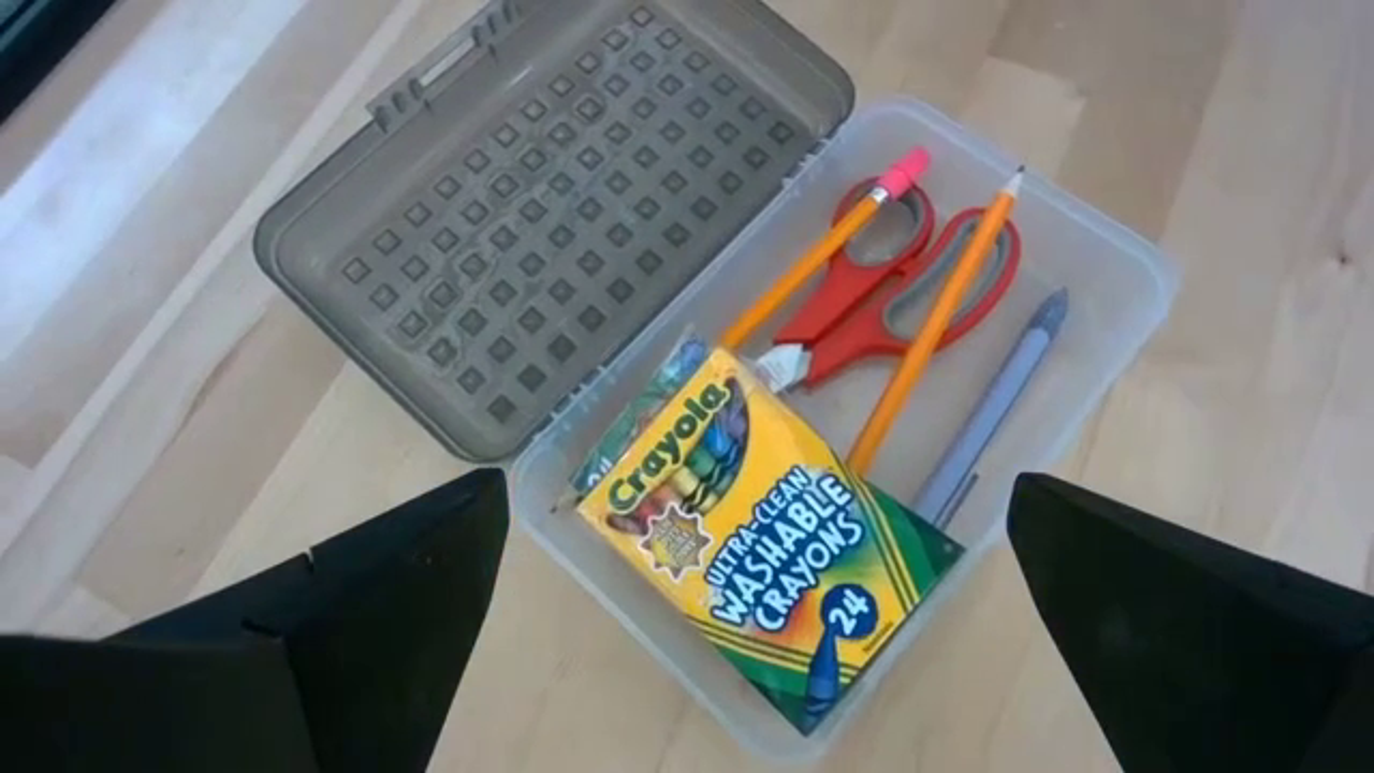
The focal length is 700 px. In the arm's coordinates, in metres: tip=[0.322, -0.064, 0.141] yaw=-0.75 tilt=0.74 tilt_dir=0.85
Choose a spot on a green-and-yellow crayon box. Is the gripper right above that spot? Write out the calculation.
Green-and-yellow crayon box: pixel (795, 561)
Spot straight below the gripper: (739, 591)
Offset right in the picture ≈ 0.017 m
Offset up in the picture ≈ 0.007 m
Picture right, in the arm's axes = (cos(yaw), sin(yaw)) = (cos(-0.75), sin(-0.75)) = (0.732, -0.682)
Picture up, in the arm's axes = (-sin(yaw), cos(yaw)) = (0.682, 0.732)
Move = offset right × picture right + offset up × picture up = 0.017 × (0.732, -0.682) + 0.007 × (0.682, 0.732) = (0.017, -0.006) m
Goal = tip + move = (0.322, -0.064) + (0.017, -0.006) = (0.339, -0.070) m
Distance to move = √(0.017² + (-0.006)²) = 0.018 m
Lined up (within 0.02 m)? 0.018 < 0.02, so yes
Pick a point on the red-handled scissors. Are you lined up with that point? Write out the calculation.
Red-handled scissors: pixel (838, 331)
Spot straight below the gripper: (739, 591)
Offset right in the picture ≈ 0.042 m
Offset up in the picture ≈ 0.100 m
Picture right, in the arm's axes = (cos(yaw), sin(yaw)) = (cos(-0.75), sin(-0.75)) = (0.732, -0.682)
Picture up, in the arm's axes = (-sin(yaw), cos(yaw)) = (0.682, 0.732)
Move = offset right × picture right + offset up × picture up = 0.042 × (0.732, -0.682) + 0.100 × (0.682, 0.732) = (0.099, 0.045) m
Goal = tip + move = (0.322, -0.064) + (0.099, 0.045) = (0.421, -0.019) m
Distance to move = √(0.099² + 0.045²) = 0.109 m
Lined up (within 0.02 m)? 0.109 ≥ 0.02, so no
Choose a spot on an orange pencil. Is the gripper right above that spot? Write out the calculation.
Orange pencil: pixel (913, 363)
Spot straight below the gripper: (739, 591)
Offset right in the picture ≈ 0.064 m
Offset up in the picture ≈ 0.078 m
Picture right, in the arm's axes = (cos(yaw), sin(yaw)) = (cos(-0.75), sin(-0.75)) = (0.732, -0.682)
Picture up, in the arm's axes = (-sin(yaw), cos(yaw)) = (0.682, 0.732)
Move = offset right × picture right + offset up × picture up = 0.064 × (0.732, -0.682) + 0.078 × (0.682, 0.732) = (0.100, 0.013) m
Goal = tip + move = (0.322, -0.064) + (0.100, 0.013) = (0.422, -0.051) m
Distance to move = √(0.100² + 0.013²) = 0.101 m
Lined up (within 0.02 m)? 0.101 ≥ 0.02, so no
